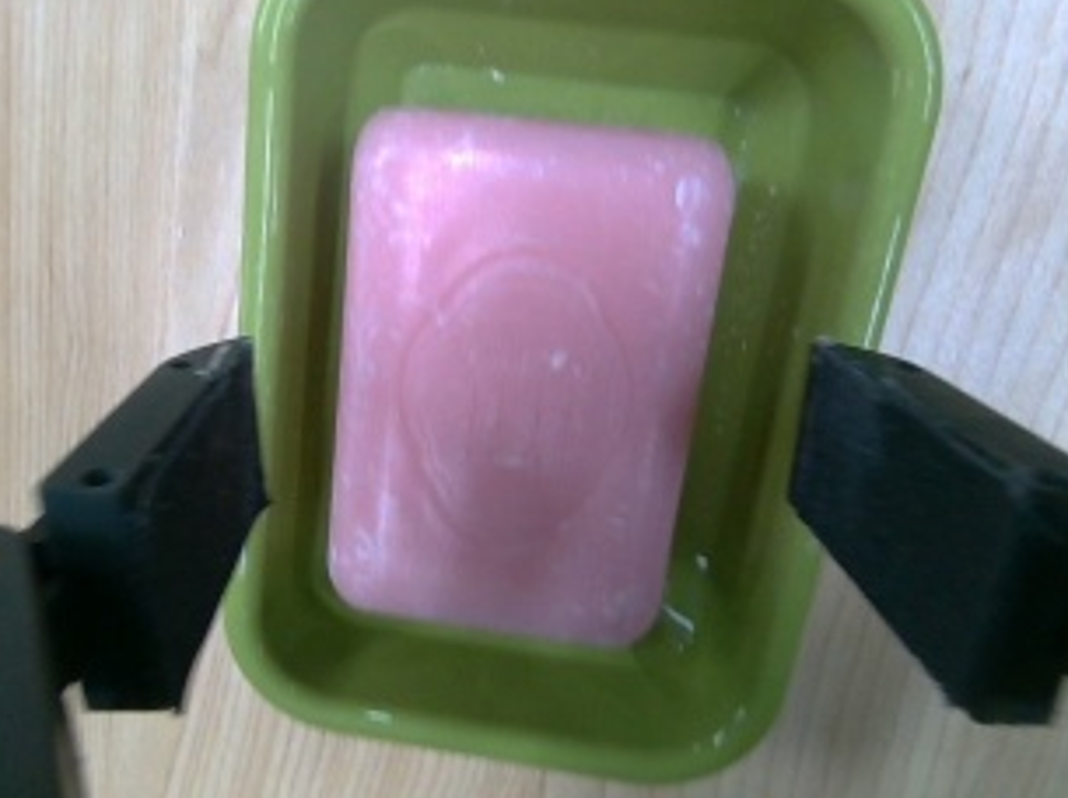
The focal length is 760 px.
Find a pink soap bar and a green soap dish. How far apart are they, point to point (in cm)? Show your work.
Pink soap bar: pixel (537, 229), depth ≈ 10.7 cm
Green soap dish: pixel (758, 54), depth ≈ 11.7 cm
Offset in the image plane ≈ 4.6 cm
Depth offset = 11.7 - 10.7 = 1.0 cm
Total distance = sqrt(offset in the image plane^2 + depth offset^2) = sqrt(4.6^2 + 1.0^2) = 4.7 cm
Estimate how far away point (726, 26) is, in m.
0.109
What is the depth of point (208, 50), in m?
0.137
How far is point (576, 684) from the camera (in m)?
0.135
